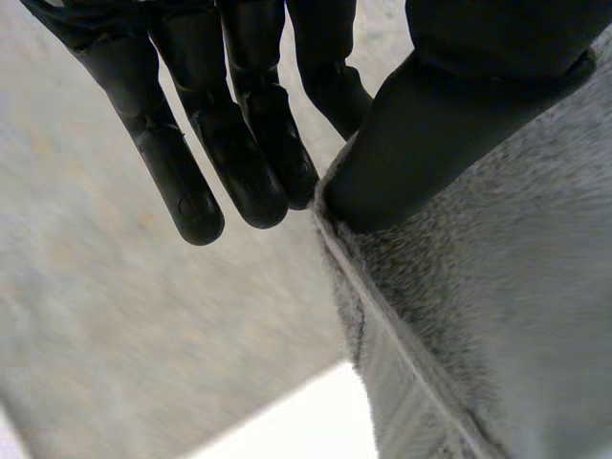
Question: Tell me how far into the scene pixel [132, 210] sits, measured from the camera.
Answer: 64.7 cm

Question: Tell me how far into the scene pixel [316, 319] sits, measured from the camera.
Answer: 72.5 cm

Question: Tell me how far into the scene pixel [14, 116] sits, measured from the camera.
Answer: 60.5 cm

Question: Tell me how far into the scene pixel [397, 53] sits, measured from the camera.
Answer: 79.3 cm

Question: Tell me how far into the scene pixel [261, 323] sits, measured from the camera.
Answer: 69.7 cm

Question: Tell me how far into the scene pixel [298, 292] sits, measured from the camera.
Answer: 71.8 cm

